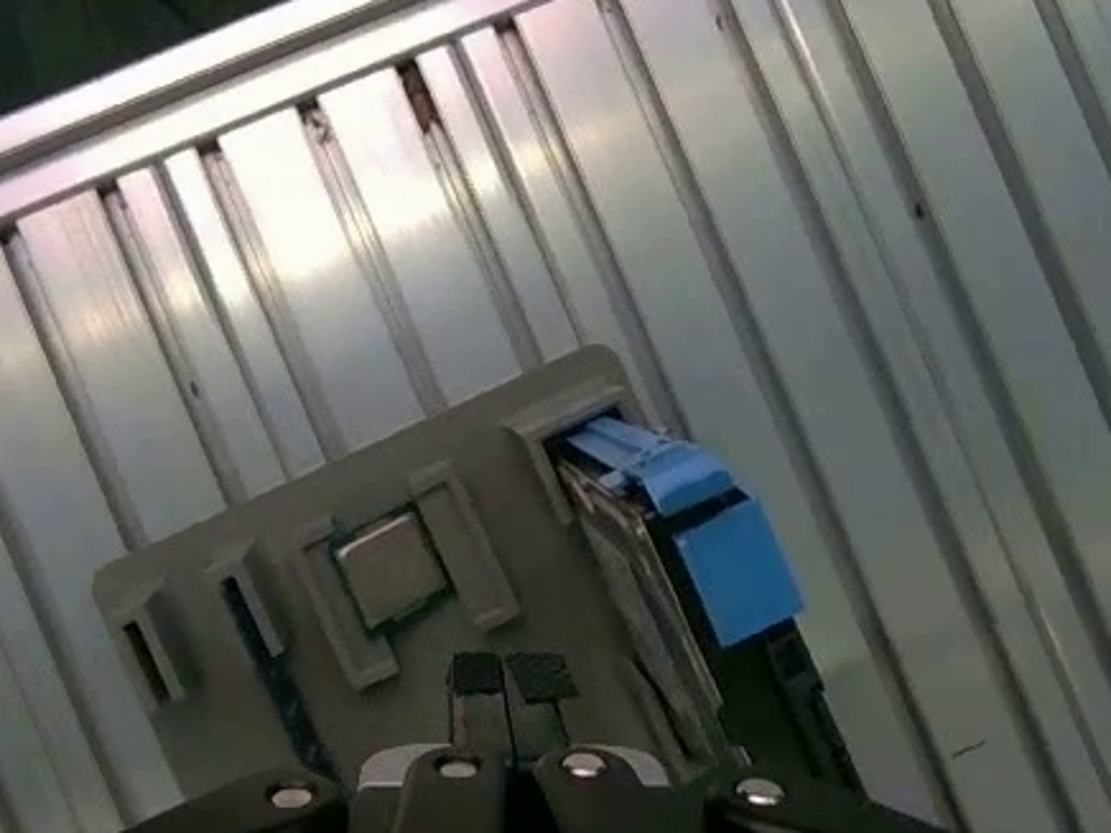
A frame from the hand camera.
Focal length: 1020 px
Suppose the image is rotated so its left edge becomes the top edge. Would the chip at pixel x=393, y=571 be above or below the disk?
Answer: above
In a left-right flipped copy of this picture, which side would the disk be on relative to the chip at pixel x=393, y=571, left or right?
Answer: left
Which would a lidar pulse from the camera bounce back from later: the disk or the chip at pixel x=393, y=571?
Answer: the chip
